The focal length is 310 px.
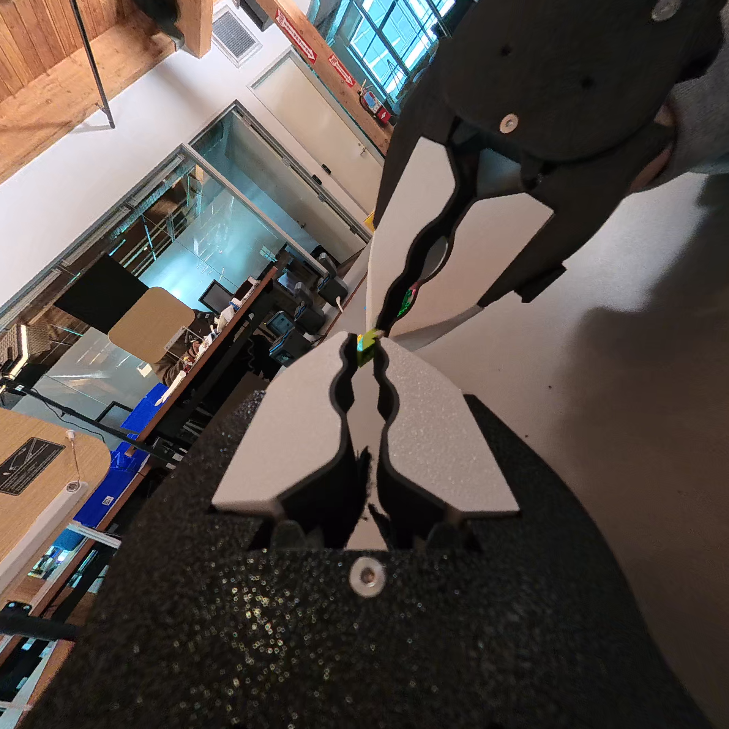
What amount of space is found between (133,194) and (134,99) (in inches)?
39.07

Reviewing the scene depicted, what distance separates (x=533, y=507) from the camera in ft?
0.21

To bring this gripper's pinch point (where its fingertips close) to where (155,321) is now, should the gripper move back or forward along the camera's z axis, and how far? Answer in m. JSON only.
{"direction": "forward", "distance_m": 1.357}

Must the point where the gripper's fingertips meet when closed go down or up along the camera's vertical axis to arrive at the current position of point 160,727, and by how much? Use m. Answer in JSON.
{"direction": "down", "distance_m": 0.052}

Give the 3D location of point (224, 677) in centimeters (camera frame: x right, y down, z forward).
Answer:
(-1.8, 4.0, 4.0)

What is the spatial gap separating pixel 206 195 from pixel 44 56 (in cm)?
157.1

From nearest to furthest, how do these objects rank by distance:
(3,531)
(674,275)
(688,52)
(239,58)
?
(688,52), (674,275), (3,531), (239,58)

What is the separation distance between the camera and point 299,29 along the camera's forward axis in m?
2.82

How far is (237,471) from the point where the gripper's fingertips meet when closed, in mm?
86

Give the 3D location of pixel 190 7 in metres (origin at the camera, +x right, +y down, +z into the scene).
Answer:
(-1.784, -3.655, 3.134)

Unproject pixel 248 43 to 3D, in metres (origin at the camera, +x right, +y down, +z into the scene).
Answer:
(-1.438, -3.999, 3.805)

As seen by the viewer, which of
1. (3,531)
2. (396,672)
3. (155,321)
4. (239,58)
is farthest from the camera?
(239,58)

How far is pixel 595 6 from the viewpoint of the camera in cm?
9.2

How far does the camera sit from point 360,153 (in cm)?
457.7

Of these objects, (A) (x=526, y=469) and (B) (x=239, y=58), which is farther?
(B) (x=239, y=58)

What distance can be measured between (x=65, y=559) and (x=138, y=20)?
197.95 inches

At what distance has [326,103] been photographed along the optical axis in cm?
429.8

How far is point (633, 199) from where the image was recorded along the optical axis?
0.673ft

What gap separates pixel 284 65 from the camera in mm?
4032

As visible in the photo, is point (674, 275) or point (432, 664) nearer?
point (432, 664)

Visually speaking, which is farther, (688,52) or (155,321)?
(155,321)

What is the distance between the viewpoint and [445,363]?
0.823ft

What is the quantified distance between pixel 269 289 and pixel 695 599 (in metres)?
2.01

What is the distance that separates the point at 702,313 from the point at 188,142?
4.74m

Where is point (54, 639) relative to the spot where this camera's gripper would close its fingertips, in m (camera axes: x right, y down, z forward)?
(-0.527, 0.478, 0.376)

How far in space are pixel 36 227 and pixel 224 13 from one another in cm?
334.2

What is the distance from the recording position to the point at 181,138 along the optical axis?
3.48 m
